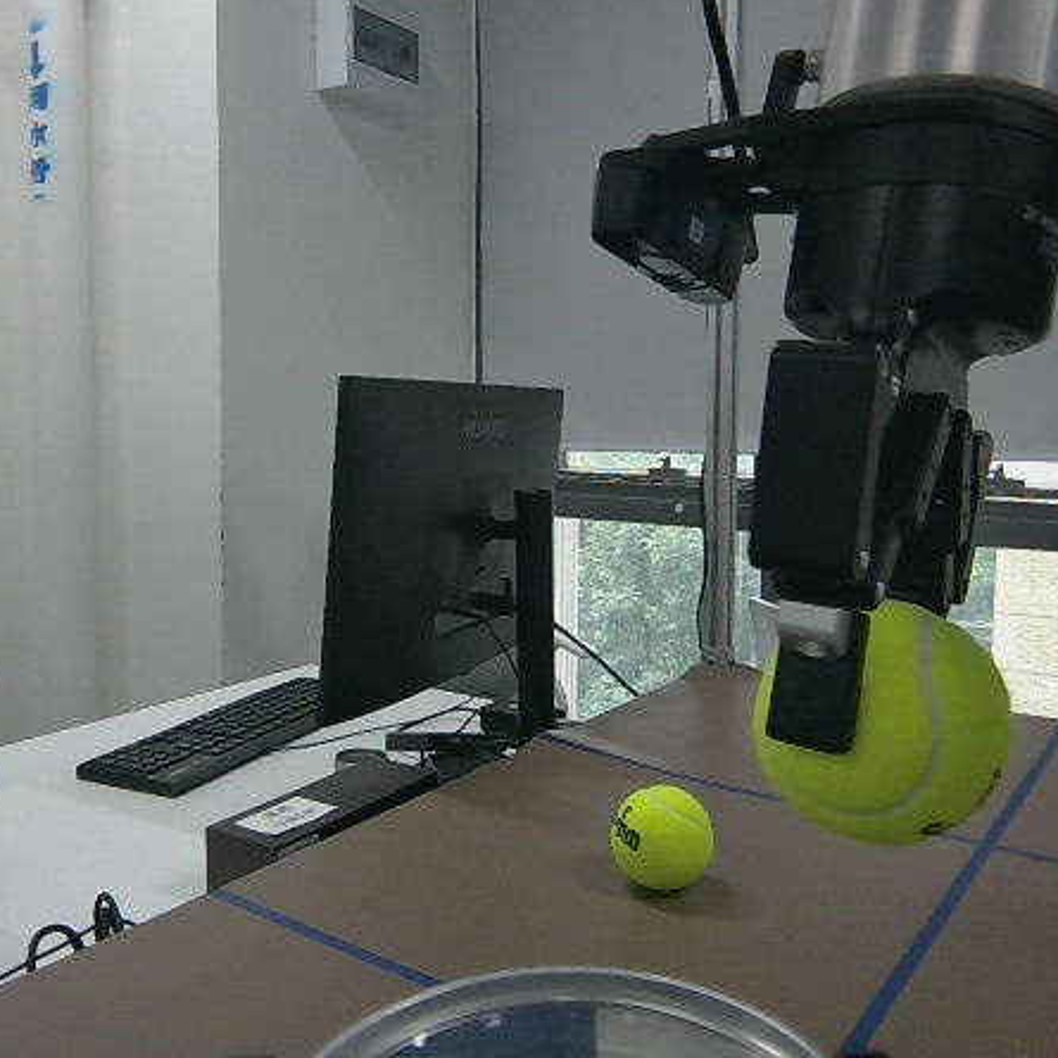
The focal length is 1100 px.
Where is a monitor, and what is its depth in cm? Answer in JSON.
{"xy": [441, 559], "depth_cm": 114.3}
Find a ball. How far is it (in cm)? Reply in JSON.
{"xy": [928, 759], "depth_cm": 31.3}
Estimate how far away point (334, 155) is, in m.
2.614
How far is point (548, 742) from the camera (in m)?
1.045
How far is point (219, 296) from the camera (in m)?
2.333
